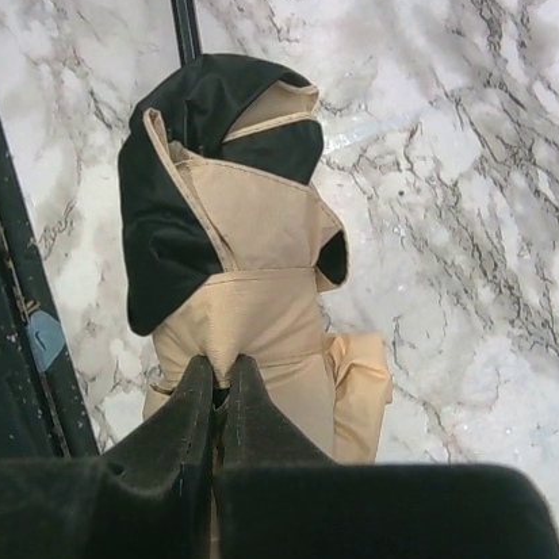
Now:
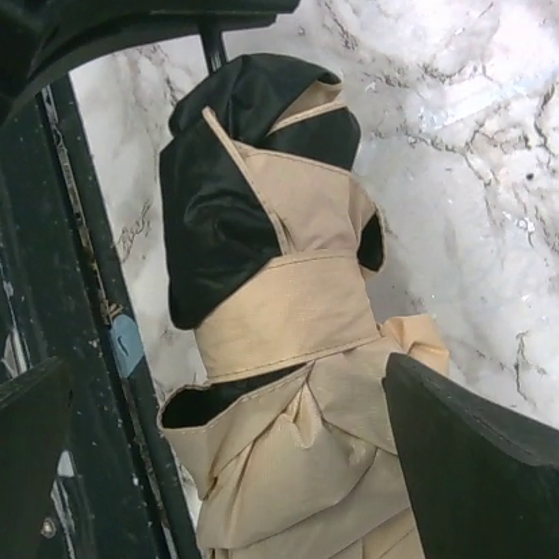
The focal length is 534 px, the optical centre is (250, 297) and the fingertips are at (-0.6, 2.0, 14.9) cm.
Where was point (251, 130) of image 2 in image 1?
[207, 137]
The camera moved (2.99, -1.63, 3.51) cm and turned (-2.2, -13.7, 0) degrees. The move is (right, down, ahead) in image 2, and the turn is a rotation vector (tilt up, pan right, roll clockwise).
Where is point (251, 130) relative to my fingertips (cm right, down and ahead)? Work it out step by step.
In image 1: (207, 137)
Lens distortion: small
With the camera's turn undone = (207, 137) rotated by (2.2, 13.7, 0) degrees = (336, 113)
Shift in x = 336 - 251 = 85 px
Pixels from centre = 336 - 250 = 86 px
Depth = (focal length * move right - pixels from centre * move ahead) / shift = (534 * 2.99 - 86 * 3.51) / 85 = (1596.66 - 301.86) / 85 = 1294.8 / 85 = 15.2 cm
Right of the camera = (x - centre x) * depth / focal length = (251 - 250) * 15.2 / 534 = 0.0 cm
Down from the camera = (y - centre y) * depth / focal length = (130 - 297) * 15.2 / 534 = -4.8 cm
From the fingertips = (right, down, depth) - fingertips = (0.0, -4.8, 15.2) - (-0.6, 2.0, 14.9) = (0.6, -6.8, 0.3) cm
Would closing now pinch that exact spot? no
